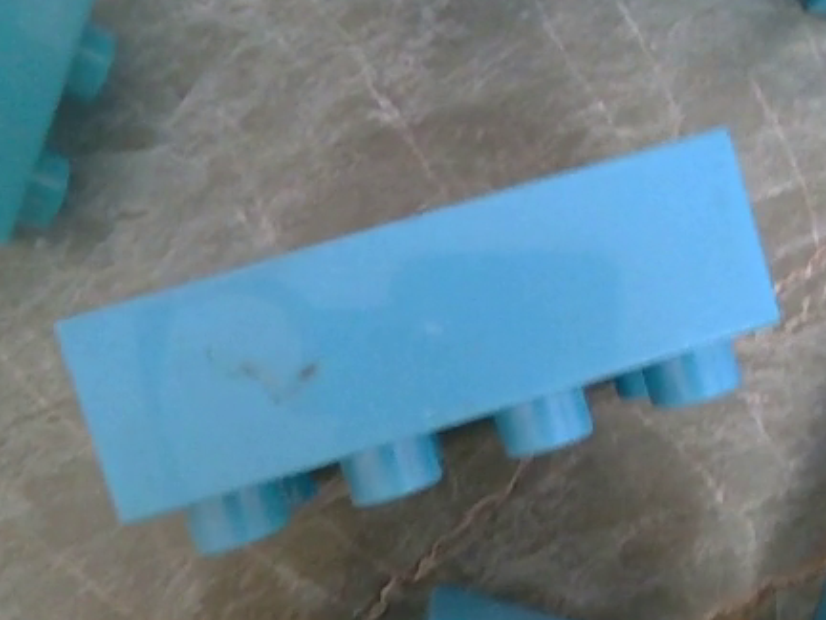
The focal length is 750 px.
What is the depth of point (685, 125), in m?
0.100
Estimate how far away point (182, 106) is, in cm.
9.5
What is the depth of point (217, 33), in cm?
9.5
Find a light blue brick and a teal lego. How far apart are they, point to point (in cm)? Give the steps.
Light blue brick: at (339, 351), depth ≈ 6.7 cm
Teal lego: at (4, 39), depth ≈ 7.7 cm
Offset across the image ≈ 5.0 cm
Depth offset = 7.7 - 6.7 = 1.0 cm
Straight-line distance = √(offset across the image² + depth offset²) = √(5.0² + 1.0²) = 5.1 cm
